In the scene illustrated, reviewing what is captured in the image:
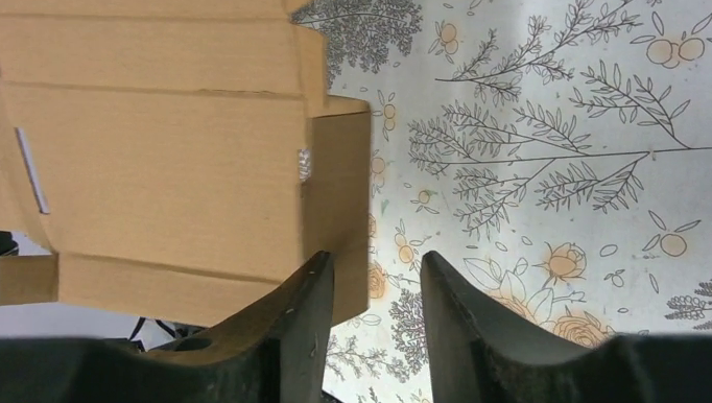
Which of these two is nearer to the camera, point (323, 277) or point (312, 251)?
point (323, 277)

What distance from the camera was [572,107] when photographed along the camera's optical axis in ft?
0.65

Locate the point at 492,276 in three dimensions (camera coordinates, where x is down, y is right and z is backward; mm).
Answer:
(41, 75, -243)

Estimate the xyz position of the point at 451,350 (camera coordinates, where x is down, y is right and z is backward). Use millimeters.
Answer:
(27, 18, -82)

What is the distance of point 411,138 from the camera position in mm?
273

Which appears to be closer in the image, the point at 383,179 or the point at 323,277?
the point at 323,277

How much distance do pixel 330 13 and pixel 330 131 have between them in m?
0.20

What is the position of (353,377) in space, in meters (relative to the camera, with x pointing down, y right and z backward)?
(0.138, -0.002, -0.354)

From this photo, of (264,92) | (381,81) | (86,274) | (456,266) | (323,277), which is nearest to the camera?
(323,277)

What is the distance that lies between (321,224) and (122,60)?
3.53 inches

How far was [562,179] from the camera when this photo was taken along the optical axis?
0.21 meters

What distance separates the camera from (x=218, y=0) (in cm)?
13.8

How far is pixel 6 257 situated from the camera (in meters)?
0.21

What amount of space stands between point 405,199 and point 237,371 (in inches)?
9.36

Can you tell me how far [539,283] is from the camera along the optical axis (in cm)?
22.3

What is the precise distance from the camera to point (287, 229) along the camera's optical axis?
0.532ft

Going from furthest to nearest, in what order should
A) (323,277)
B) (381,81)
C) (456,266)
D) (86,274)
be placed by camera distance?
(381,81), (456,266), (86,274), (323,277)

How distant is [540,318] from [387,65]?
171 mm

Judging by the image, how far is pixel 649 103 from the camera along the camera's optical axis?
175mm

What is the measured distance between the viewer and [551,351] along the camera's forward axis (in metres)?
0.07

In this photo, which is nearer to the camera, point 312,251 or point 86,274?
point 312,251

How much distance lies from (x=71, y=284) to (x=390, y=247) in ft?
0.58

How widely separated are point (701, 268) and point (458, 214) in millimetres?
117
